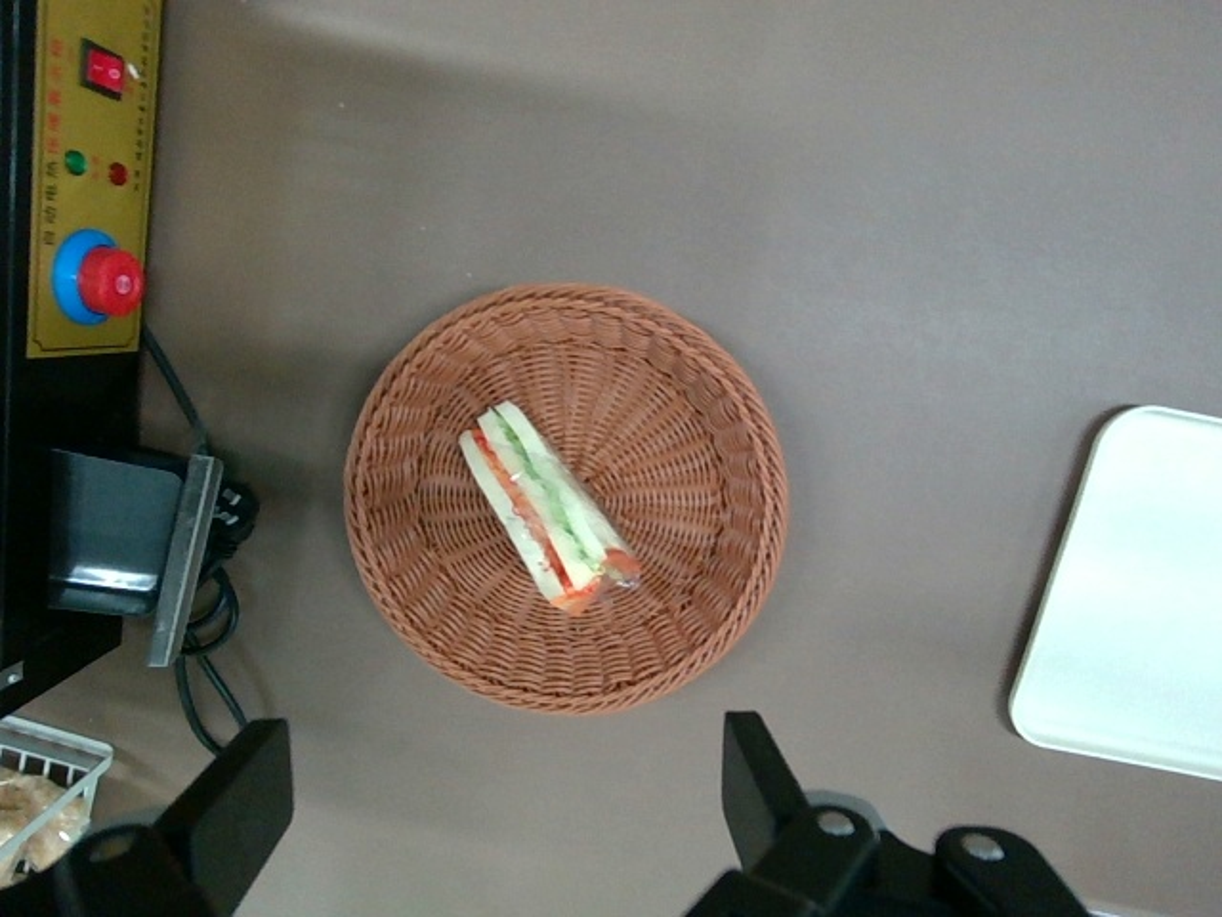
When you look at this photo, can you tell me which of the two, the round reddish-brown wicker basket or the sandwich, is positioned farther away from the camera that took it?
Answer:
The round reddish-brown wicker basket
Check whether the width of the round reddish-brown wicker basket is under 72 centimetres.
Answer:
Yes
